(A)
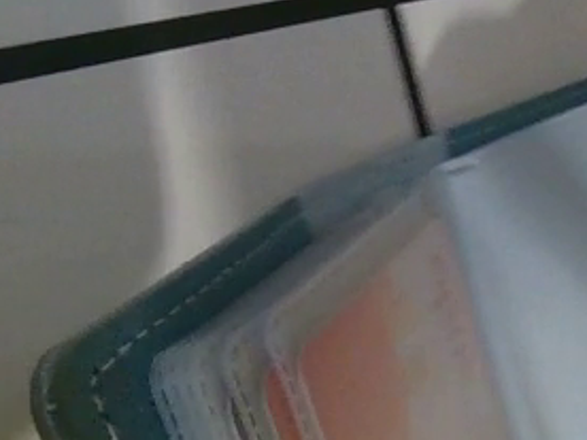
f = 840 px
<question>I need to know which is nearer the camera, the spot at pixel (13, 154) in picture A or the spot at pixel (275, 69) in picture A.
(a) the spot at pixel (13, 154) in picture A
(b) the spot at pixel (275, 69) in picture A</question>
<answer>(a)</answer>
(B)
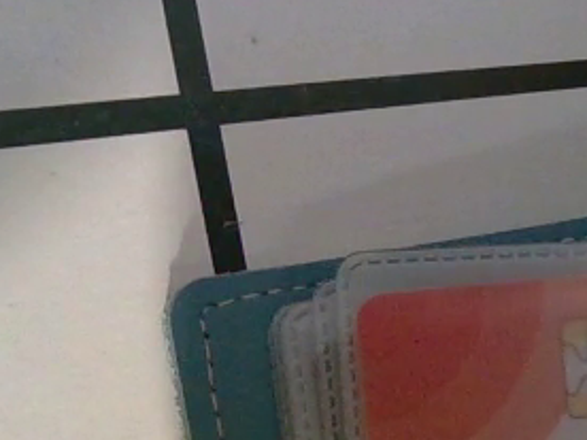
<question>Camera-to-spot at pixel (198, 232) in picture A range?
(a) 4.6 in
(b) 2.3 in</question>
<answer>(a)</answer>
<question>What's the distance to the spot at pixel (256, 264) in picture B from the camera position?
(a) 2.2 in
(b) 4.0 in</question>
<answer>(b)</answer>
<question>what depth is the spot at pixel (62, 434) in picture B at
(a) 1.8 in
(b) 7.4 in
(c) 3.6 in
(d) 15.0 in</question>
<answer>(c)</answer>
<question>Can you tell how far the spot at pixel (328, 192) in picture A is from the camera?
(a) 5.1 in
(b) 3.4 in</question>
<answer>(a)</answer>
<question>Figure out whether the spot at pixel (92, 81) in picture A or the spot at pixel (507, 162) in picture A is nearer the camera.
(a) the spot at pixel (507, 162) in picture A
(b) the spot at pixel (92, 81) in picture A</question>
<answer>(b)</answer>
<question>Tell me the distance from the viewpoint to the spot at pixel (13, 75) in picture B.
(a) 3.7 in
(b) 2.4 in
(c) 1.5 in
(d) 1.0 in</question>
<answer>(a)</answer>
